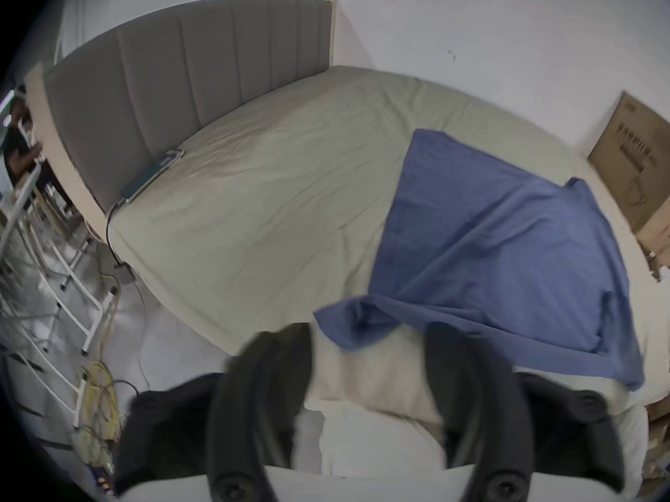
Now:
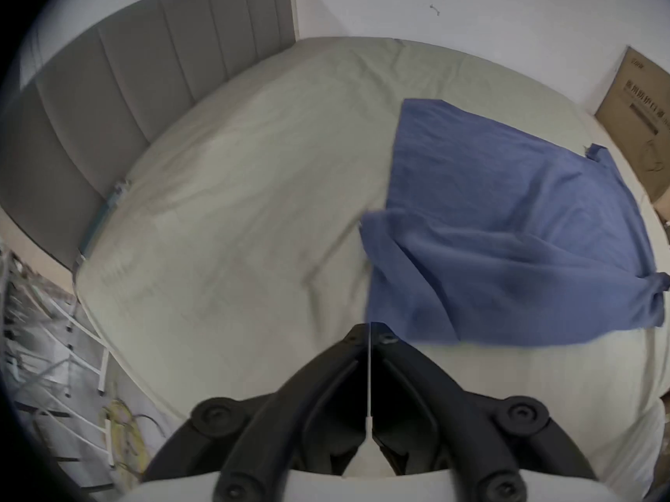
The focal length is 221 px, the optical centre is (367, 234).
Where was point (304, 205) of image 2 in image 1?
[341, 186]
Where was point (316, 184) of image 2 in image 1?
[350, 175]
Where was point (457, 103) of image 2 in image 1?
[457, 136]
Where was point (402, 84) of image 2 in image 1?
[416, 117]
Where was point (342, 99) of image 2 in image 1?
[370, 123]
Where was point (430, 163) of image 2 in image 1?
[430, 173]
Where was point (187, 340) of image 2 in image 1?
[237, 258]
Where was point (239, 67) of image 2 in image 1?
[282, 81]
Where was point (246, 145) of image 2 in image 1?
[296, 143]
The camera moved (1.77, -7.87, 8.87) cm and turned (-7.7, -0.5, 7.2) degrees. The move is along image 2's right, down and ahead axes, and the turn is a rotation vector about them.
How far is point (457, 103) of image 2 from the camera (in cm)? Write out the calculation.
Same point in image 1: (457, 136)
Lens distortion: too large to triangulate
Estimated depth ≈ 35.7 cm
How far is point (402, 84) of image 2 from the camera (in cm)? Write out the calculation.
Same point in image 1: (416, 117)
Lens distortion: too large to triangulate
Estimated depth ≈ 38.3 cm
